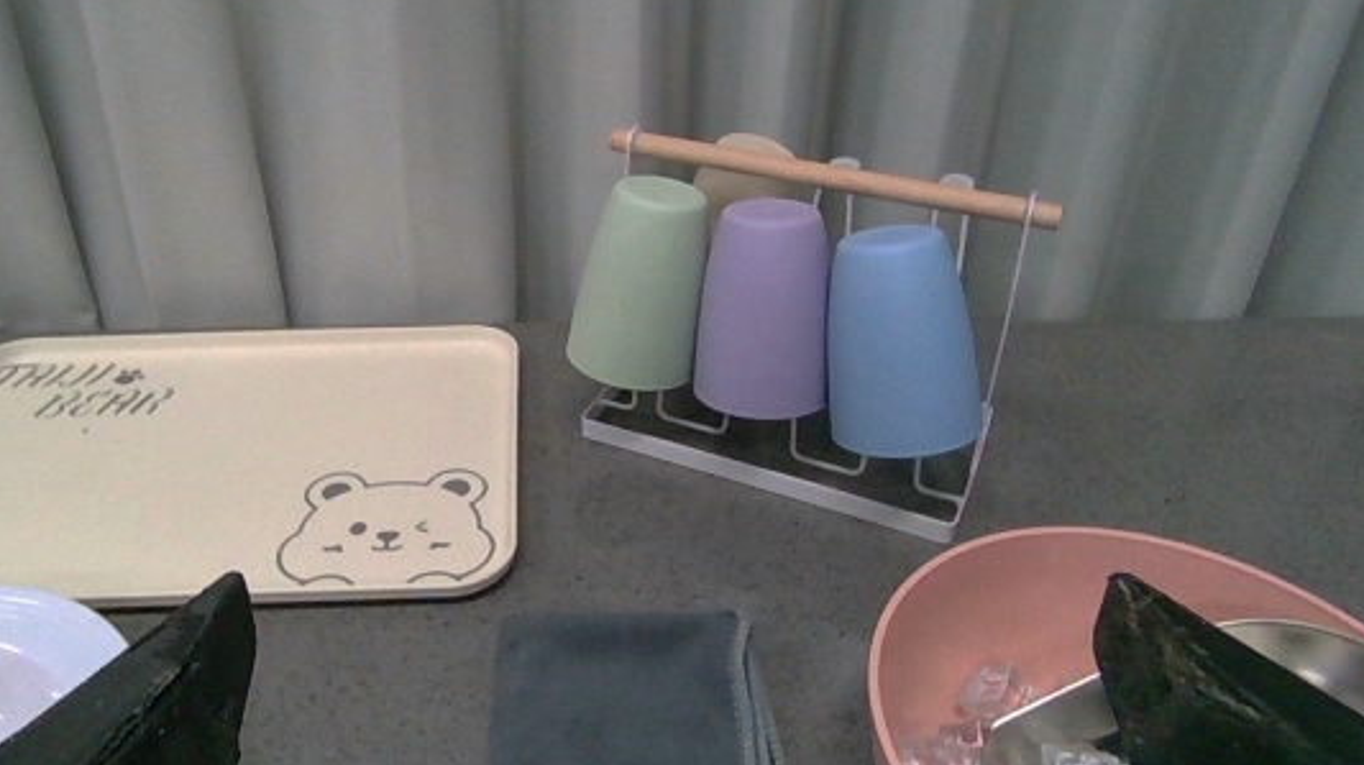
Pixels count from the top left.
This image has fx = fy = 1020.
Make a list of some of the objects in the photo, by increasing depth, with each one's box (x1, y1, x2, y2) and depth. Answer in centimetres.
1. clear ice cube: [957, 660, 1029, 724], 41.8 cm
2. blue cup: [827, 225, 983, 458], 51.3 cm
3. purple cup: [694, 197, 832, 420], 54.7 cm
4. green cup: [566, 174, 709, 391], 58.1 cm
5. cup drying rack: [581, 125, 1062, 545], 60.9 cm

